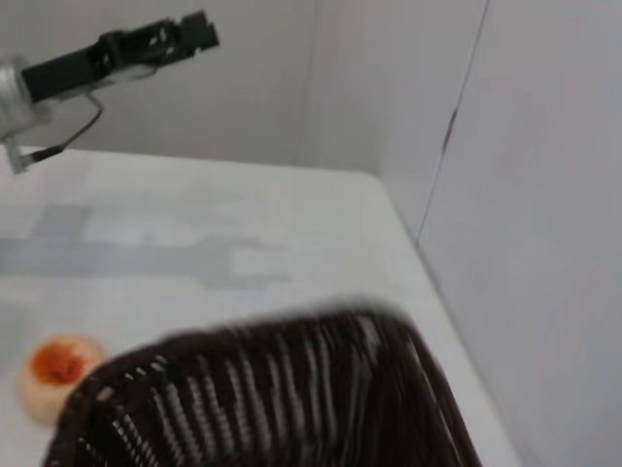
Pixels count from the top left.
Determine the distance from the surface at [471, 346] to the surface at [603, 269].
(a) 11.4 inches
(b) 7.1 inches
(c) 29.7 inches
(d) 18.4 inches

(b) 7.1 inches

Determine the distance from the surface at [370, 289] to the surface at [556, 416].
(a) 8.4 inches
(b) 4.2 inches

(a) 8.4 inches

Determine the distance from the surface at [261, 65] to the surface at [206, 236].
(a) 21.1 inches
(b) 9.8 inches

(a) 21.1 inches

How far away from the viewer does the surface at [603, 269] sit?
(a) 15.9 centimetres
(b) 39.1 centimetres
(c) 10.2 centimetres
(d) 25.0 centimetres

(b) 39.1 centimetres

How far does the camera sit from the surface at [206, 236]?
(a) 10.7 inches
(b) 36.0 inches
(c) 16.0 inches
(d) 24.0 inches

(d) 24.0 inches

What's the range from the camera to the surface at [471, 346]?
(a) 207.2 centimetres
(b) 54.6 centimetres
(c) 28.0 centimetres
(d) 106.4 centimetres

(b) 54.6 centimetres

